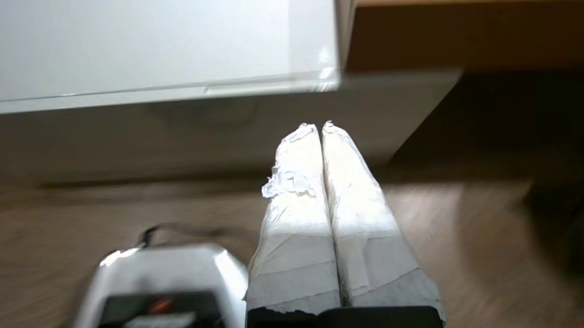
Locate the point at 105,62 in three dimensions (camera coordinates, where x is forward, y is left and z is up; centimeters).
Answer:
(49.8, 26.2, 14.3)

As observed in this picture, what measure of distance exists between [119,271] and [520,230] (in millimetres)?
970

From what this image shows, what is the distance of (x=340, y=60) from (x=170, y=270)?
56.8 centimetres

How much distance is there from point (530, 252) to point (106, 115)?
1.005 m

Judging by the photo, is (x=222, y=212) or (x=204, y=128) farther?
(x=222, y=212)

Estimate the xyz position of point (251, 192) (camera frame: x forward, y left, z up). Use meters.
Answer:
(1.030, 0.117, -0.080)

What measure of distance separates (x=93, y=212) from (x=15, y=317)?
35.0 centimetres

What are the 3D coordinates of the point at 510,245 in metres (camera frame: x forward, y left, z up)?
(0.920, -0.555, -0.209)

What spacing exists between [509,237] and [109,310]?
96.4 centimetres

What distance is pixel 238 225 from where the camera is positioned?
3.326 feet

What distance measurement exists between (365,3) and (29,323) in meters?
1.203

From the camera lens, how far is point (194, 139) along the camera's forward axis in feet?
2.233

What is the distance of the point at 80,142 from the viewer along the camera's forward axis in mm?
666

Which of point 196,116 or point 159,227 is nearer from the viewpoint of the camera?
point 196,116

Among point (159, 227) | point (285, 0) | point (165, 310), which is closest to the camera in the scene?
point (285, 0)

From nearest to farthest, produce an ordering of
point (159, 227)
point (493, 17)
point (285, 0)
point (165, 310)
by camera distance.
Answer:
point (493, 17) < point (285, 0) < point (165, 310) < point (159, 227)

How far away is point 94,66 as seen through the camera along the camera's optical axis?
1.635 ft

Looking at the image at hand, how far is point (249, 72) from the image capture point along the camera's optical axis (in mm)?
477

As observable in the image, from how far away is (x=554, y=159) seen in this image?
959 mm

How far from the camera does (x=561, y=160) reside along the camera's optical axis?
37.70 inches

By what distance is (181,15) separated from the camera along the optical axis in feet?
1.641

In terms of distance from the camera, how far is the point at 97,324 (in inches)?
29.38

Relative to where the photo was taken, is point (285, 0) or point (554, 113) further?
point (554, 113)
